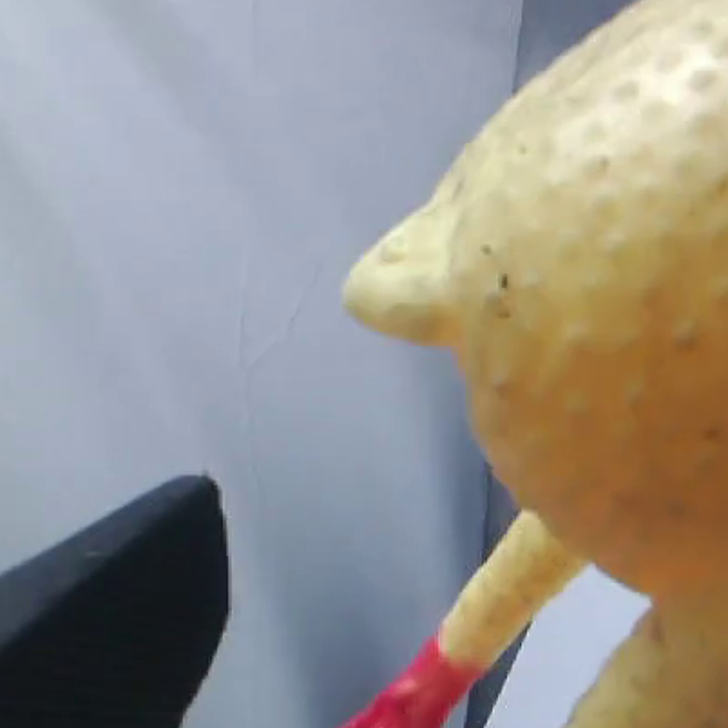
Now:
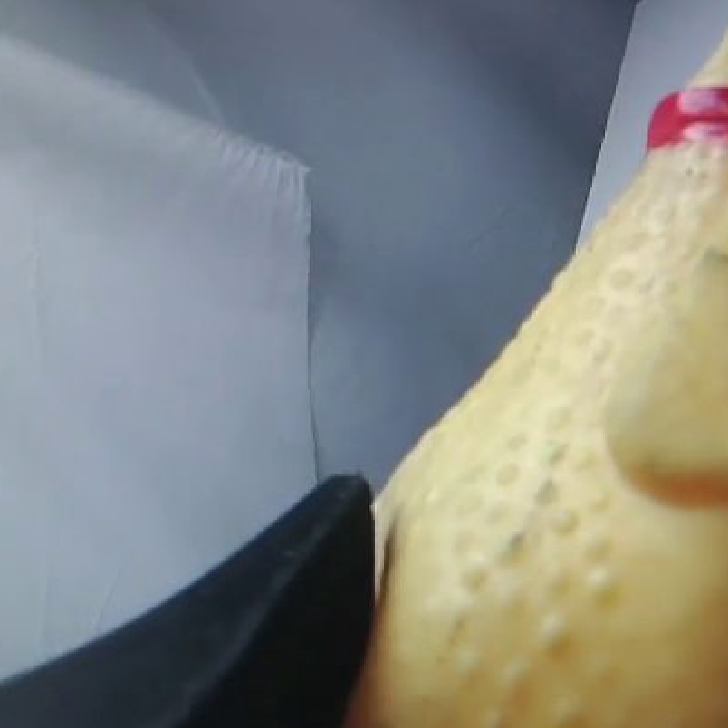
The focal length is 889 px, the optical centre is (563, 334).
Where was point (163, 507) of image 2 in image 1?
[357, 220]
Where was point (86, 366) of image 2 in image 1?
[297, 67]
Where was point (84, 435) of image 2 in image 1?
[291, 136]
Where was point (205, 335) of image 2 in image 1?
[410, 54]
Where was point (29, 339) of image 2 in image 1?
[248, 29]
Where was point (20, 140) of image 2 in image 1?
out of view
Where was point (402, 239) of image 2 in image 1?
out of view
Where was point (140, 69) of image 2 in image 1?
out of view
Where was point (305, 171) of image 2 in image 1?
out of view
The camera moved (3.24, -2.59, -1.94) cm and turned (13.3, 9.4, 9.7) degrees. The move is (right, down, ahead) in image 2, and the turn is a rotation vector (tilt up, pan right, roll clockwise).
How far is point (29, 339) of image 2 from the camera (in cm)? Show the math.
In image 1: (248, 29)
Lens distortion: too large to triangulate
Depth by eye ~ 70.3 cm
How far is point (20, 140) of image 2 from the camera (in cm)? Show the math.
In image 1: out of view, so can't triangulate
Depth by eye ~ 70.3 cm
